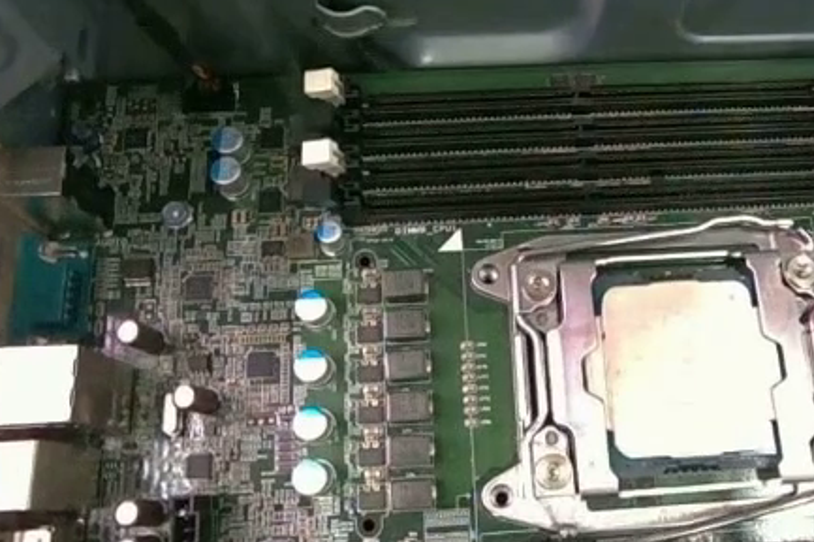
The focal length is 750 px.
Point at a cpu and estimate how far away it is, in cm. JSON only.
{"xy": [692, 366], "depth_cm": 18.6}
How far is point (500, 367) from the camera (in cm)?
19.2
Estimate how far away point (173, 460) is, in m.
0.182
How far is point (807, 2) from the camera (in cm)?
20.0
